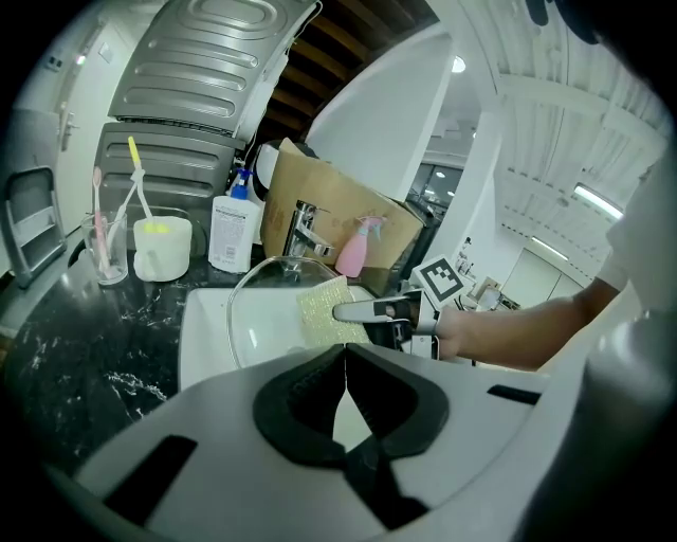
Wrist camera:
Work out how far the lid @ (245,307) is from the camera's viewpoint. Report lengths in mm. Approximately 269 millimeters.
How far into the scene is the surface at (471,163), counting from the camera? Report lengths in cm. 112.6 centimeters, roughly.
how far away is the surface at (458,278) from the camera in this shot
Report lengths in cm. 19.5 centimeters or so.
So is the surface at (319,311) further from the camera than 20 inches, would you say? No
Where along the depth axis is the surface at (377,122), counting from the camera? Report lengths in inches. Estimated at 37.7 inches.
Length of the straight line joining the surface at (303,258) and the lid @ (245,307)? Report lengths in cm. About 17.4 centimeters apart.
